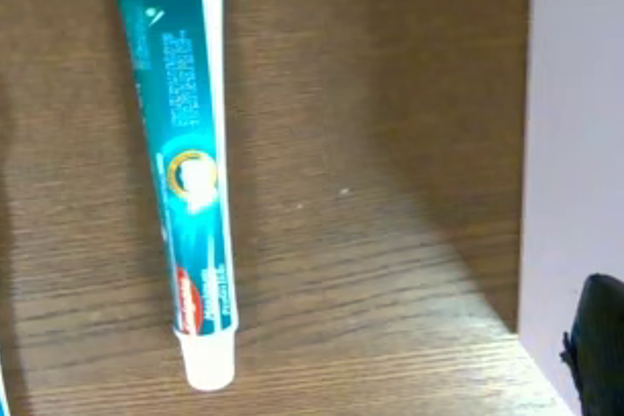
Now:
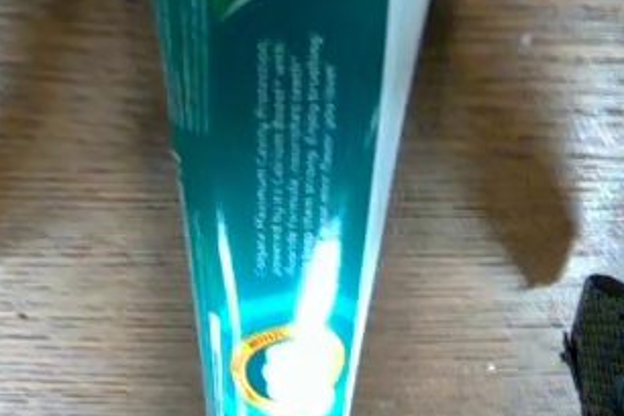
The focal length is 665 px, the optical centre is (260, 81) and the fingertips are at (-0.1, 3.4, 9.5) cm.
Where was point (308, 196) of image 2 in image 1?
[188, 90]
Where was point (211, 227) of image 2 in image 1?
[153, 109]
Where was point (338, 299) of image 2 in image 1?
[208, 137]
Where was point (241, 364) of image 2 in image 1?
[171, 174]
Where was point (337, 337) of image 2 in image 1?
[211, 158]
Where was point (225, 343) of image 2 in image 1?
[164, 165]
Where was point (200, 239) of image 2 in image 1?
[150, 117]
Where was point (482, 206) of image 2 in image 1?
[269, 111]
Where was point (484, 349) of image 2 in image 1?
[293, 195]
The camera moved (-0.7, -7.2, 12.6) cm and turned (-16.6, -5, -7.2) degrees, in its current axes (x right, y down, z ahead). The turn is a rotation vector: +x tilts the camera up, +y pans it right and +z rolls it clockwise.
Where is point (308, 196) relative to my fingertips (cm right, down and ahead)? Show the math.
Match in image 1: (188, 90)
Lens distortion: small
With the camera's turn undone = (188, 90) rotated by (16.6, 5, 7.2) degrees = (257, -112)
Disparity in y = -112 - 196 = -308 px
Pixels from centre = -112 - 81 = -193 px
Depth = (focal length · move down - pixels from centre · move ahead) / disparity = (665 · (-7.2) - (-193) · 12.6) / (-308) = (-4788 - (-2431.8)) / (-308) = -2356.2 / (-308) = 7.6 cm
Right of the camera = (x - centre x) · depth / focal length = (308 - 260) · 7.6 / 665 = 0.5 cm
Down from the camera = (y - centre y) · depth / focal length = (196 - 81) · 7.6 / 665 = 1.3 cm
Offset = (right, down, depth) - fingertips = (0.5, 1.3, 7.6) - (-0.1, 3.4, 9.5) = (0.6, -2.1, -1.9) cm
Is that point where the fingertips would close? no
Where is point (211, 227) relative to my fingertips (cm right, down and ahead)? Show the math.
Match in image 1: (153, 109)
Lens distortion: small
With the camera's turn undone = (153, 109) rotated by (16.6, 5, 7.2) degrees = (219, -97)
Disparity in y = -97 - 227 = -324 px
Pixels from centre = -97 - 81 = -178 px
Depth = (focal length · move down - pixels from centre · move ahead) / disparity = (665 · (-7.2) - (-178) · 12.6) / (-324) = (-4788 - (-2242.8)) / (-324) = -2545.2 / (-324) = 7.9 cm
Right of the camera = (x - centre x) · depth / focal length = (211 - 260) · 7.9 / 665 = -0.6 cm
Down from the camera = (y - centre y) · depth / focal length = (227 - 81) · 7.9 / 665 = 1.7 cm
Offset = (right, down, depth) - fingertips = (-0.6, 1.7, 7.9) - (-0.1, 3.4, 9.5) = (-0.5, -1.7, -1.6) cm
Is that point where the fingertips would close? no
